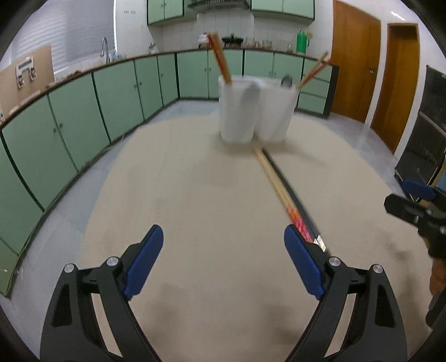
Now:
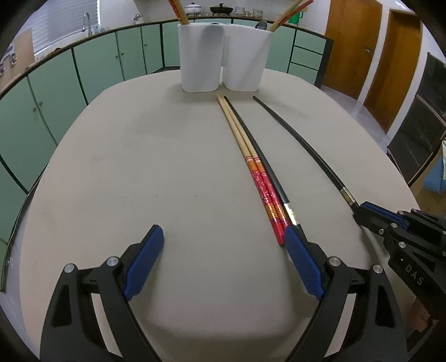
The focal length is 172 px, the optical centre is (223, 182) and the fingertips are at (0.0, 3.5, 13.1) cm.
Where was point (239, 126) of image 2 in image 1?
[278, 179]
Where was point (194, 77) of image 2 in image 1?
[234, 131]
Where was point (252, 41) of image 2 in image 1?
[282, 101]
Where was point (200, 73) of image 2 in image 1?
[240, 128]
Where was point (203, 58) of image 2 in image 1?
[243, 115]
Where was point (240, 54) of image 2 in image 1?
[273, 111]
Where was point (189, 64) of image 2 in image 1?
[231, 120]
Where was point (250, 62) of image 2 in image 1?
[280, 118]
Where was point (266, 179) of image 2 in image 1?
[303, 223]
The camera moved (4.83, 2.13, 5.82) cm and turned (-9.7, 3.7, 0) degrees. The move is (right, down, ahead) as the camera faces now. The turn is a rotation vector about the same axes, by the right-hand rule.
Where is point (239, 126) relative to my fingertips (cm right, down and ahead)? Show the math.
In image 1: (278, 179)
Lens distortion: small
Without the rotation = (278, 179) rotated by (9.7, -3.7, 0) degrees = (267, 150)
Disparity in x = 267 - 239 = 28 px
Pixels from centre = 267 - 223 = 44 px
Depth = (focal length * move right - pixels from centre * move ahead) / disparity = (172 * 4.83 - 44 * 5.82) / 28 = (830.76 - 256.08) / 28 = 574.68 / 28 = 20.5 cm
Right of the camera: about 2.0 cm
Down from the camera: about -7.0 cm
From the fingertips = (right, down, depth) - fingertips = (2.0, -7.0, 20.5) - (0.0, 3.5, 13.1) = (2.0, -10.5, 7.4) cm
Between the fingers? no
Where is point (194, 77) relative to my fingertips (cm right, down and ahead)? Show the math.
In image 1: (234, 131)
Lens distortion: too large to triangulate
Estimated depth: about 23.7 cm
Right of the camera: about -4.7 cm
Down from the camera: about -17.0 cm
From the fingertips = (right, down, depth) - fingertips = (-4.7, -17.0, 23.7) - (0.0, 3.5, 13.1) = (-4.7, -20.5, 10.6) cm
Between the fingers? no
